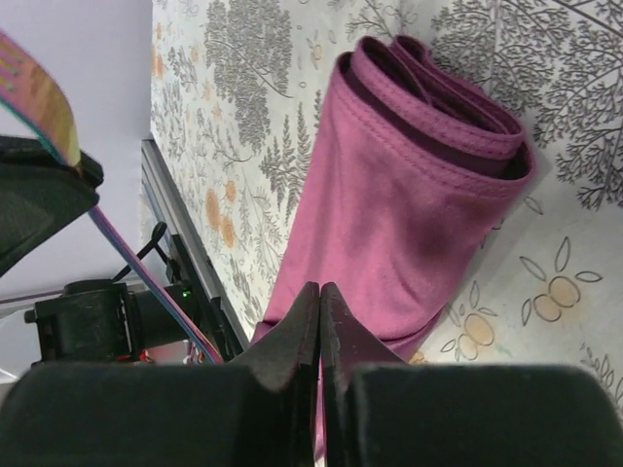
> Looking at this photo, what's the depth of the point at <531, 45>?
Around 0.122 metres.
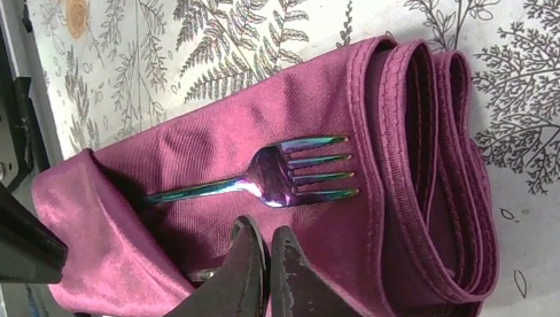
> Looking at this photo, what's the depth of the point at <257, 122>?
Around 0.181 metres.
